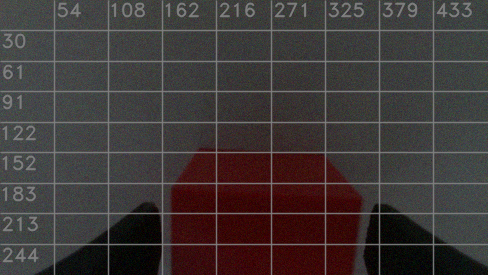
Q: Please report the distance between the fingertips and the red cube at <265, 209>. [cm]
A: about 2.3 cm
